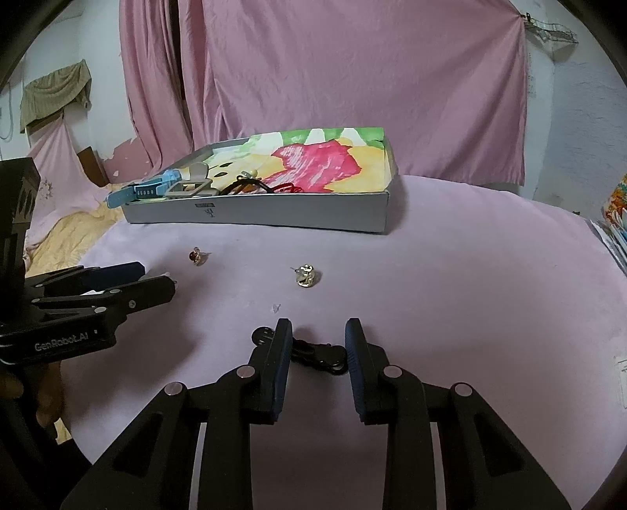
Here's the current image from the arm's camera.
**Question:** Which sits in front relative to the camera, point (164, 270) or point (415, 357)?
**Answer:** Point (415, 357).

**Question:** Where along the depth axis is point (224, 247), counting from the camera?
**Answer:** 195mm.

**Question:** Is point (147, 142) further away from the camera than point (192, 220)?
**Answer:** Yes.

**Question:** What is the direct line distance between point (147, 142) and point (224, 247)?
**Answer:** 1787mm.

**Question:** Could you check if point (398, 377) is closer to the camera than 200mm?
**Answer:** Yes.

